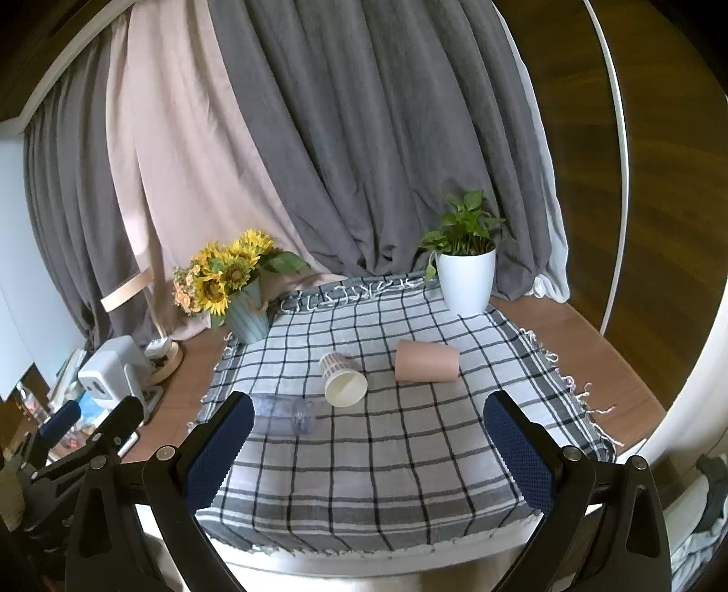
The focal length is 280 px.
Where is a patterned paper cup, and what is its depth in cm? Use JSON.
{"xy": [345, 385], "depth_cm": 45.3}
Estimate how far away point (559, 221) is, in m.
0.53
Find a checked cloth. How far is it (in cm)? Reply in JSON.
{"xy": [403, 467], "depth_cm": 34.9}
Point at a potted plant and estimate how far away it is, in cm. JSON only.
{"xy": [463, 245], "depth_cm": 56.7}
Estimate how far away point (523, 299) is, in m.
0.64
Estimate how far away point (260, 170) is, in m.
0.65
